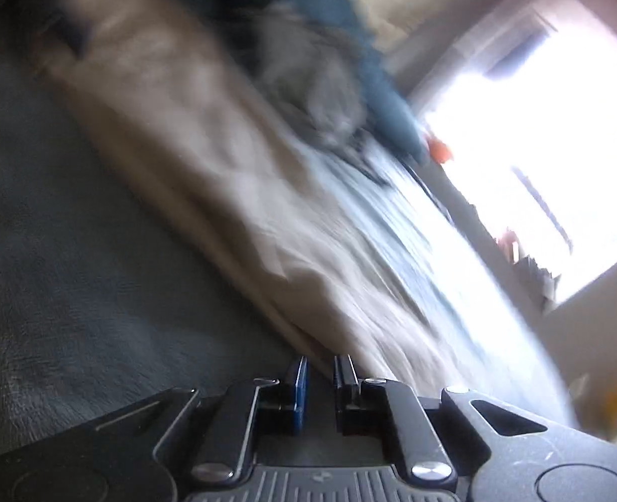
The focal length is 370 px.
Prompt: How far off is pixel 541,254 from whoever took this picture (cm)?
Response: Its depth is about 212.7 cm.

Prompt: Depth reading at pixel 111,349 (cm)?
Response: It's roughly 10.0 cm from the lens.

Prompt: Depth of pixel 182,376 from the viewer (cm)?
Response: Depth: 11.2 cm.

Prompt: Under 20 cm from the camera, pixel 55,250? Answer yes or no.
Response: yes

